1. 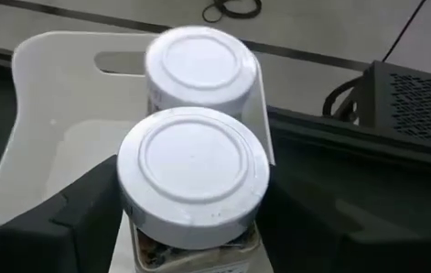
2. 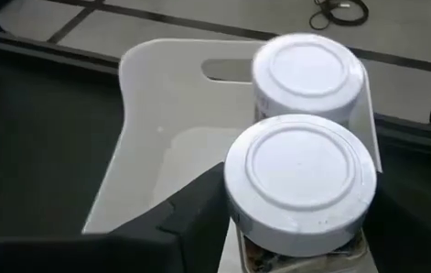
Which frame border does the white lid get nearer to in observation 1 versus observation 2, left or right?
Left

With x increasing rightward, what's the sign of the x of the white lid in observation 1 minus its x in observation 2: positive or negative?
Negative

